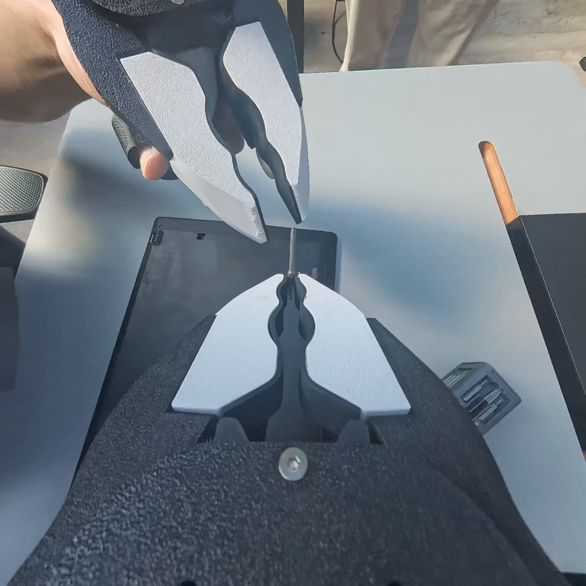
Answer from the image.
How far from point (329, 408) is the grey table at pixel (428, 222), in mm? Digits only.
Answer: 298
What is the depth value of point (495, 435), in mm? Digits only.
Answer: 226
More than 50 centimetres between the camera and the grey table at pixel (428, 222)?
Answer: no
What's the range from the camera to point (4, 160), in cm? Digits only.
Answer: 134.5
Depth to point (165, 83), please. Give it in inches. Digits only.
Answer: 4.2
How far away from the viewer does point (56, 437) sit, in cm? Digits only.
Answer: 23.4
